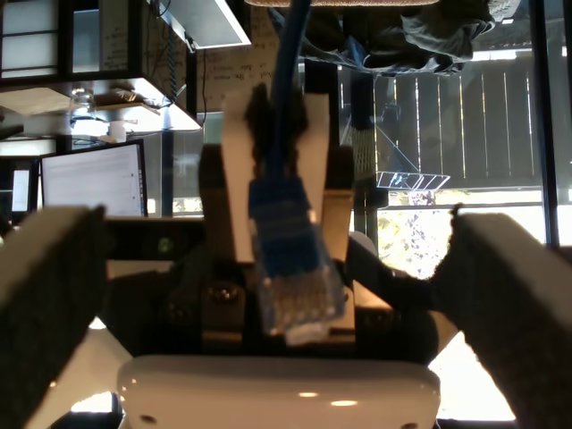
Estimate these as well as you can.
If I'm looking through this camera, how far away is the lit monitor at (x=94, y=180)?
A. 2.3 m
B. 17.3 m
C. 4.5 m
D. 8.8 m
A
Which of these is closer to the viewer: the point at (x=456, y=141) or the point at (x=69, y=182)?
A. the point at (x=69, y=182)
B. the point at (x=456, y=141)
A
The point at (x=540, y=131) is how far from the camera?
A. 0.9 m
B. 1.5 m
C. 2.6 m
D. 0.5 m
C
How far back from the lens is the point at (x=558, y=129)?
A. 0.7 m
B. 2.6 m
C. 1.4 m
B
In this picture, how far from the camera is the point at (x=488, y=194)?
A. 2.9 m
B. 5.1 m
A
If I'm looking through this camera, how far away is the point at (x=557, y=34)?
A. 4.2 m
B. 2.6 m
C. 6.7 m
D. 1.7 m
B
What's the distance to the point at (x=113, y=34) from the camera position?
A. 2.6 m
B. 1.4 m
A
